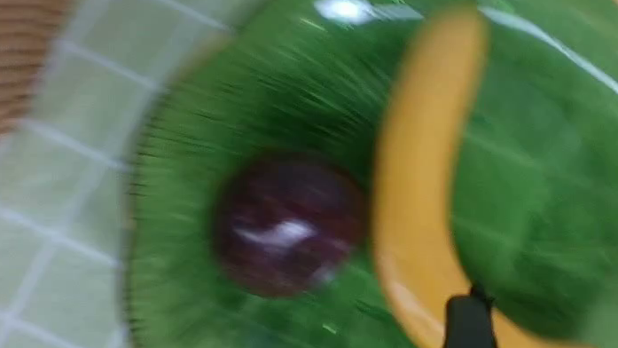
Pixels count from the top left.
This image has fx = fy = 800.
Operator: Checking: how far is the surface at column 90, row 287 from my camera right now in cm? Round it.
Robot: around 37 cm
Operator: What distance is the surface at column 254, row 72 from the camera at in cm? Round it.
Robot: around 36 cm
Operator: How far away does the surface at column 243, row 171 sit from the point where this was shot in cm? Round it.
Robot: around 33 cm
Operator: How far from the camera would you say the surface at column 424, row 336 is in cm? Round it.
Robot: around 33 cm
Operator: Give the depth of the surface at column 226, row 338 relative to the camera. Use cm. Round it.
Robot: around 36 cm
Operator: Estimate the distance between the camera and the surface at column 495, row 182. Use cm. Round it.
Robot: around 37 cm
